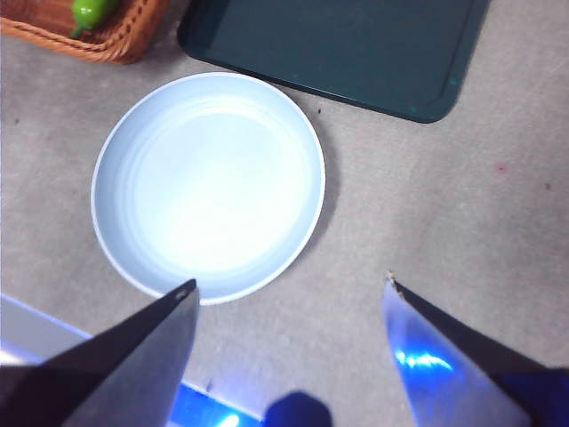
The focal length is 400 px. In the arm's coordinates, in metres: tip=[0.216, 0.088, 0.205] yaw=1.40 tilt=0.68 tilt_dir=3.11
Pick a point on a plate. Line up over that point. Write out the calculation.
Plate: pixel (208, 186)
Going straight down, the gripper lands at: (315, 316)
Error right in the picture ≈ -0.095 m
Error up in the picture ≈ 0.111 m
Picture right, in the arm's axes = (cos(yaw), sin(yaw)) = (cos(1.40), sin(1.40)) = (0.170, 0.985)
Picture up, in the arm's axes = (-sin(yaw), cos(yaw)) = (-0.985, 0.170)
Move = error right × picture right + error up × picture up = -0.095 × (0.170, 0.985) + 0.111 × (-0.985, 0.170) = (-0.125, -0.075) m
New position = tip + move = (0.216, 0.088) + (-0.125, -0.075) = (0.091, 0.013) m
Distance to move = √((-0.125)² + (-0.075)²) = 0.146 m
Lined up already (within 0.02 m)? 0.146 ≥ 0.02, so no
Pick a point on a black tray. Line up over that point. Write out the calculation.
Black tray: pixel (392, 57)
Going straight down, the gripper lands at: (315, 316)
Error right in the picture ≈ 0.069 m
Error up in the picture ≈ 0.224 m
Picture right, in the arm's axes = (cos(yaw), sin(yaw)) = (cos(1.40), sin(1.40)) = (0.170, 0.985)
Picture up, in the arm's axes = (-sin(yaw), cos(yaw)) = (-0.985, 0.170)
Move = error right × picture right + error up × picture up = 0.069 × (0.170, 0.985) + 0.224 × (-0.985, 0.170) = (-0.209, 0.106) m
New position = tip + move = (0.216, 0.088) + (-0.209, 0.106) = (0.007, 0.194) m
Distance to move = √((-0.209)² + 0.106²) = 0.234 m
Lined up already (within 0.02 m)? 0.234 ≥ 0.02, so no
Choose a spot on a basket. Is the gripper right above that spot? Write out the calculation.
Basket: pixel (113, 42)
Going straight down, the gripper lands at: (315, 316)
Error right in the picture ≈ -0.161 m
Error up in the picture ≈ 0.213 m
Picture right, in the arm's axes = (cos(yaw), sin(yaw)) = (cos(1.40), sin(1.40)) = (0.170, 0.985)
Picture up, in the arm's axes = (-sin(yaw), cos(yaw)) = (-0.985, 0.170)
Move = error right × picture right + error up × picture up = -0.161 × (0.170, 0.985) + 0.213 × (-0.985, 0.170) = (-0.237, -0.122) m
New position = tip + move = (0.216, 0.088) + (-0.237, -0.122) = (-0.021, -0.034) m
Distance to move = √((-0.237)² + (-0.122)²) = 0.267 m
Lined up (within 0.02 m)? 0.267 ≥ 0.02, so no
